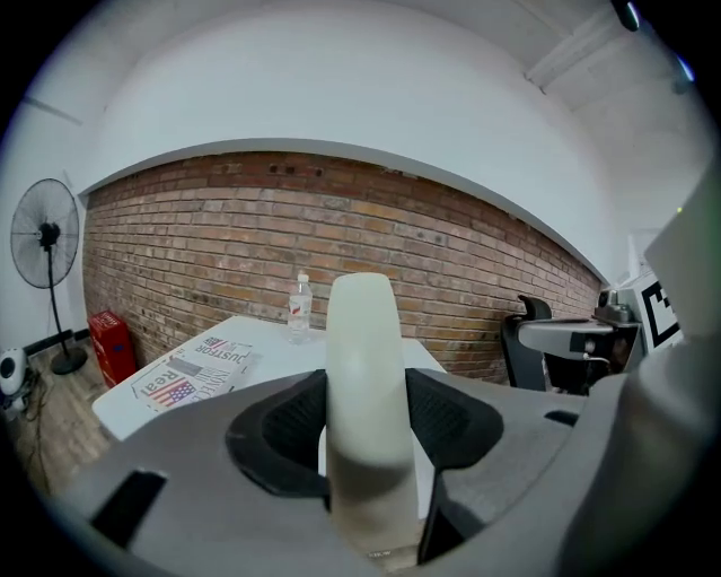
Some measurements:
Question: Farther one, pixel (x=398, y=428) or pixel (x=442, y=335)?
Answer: Pixel (x=442, y=335)

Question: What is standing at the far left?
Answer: A black pedestal fan

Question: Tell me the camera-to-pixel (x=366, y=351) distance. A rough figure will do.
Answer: 90 millimeters

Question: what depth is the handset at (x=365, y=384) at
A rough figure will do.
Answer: 80 millimeters

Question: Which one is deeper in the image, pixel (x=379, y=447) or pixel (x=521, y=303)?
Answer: Pixel (x=521, y=303)

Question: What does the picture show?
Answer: A gripper holds a long, cream-coloured object in front of a white table in a room with a brick wall.

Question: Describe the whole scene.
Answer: A wide fisheye view shows a grey and black gripper holding a pale, elongated object upright. Behind it is a white table with a clear bottle and a printed sheet or bag bearing lettering and a flag design. A brick wall with white above it runs across the back, with a fan and a red box on the left and a black chair and some equipment on the right.

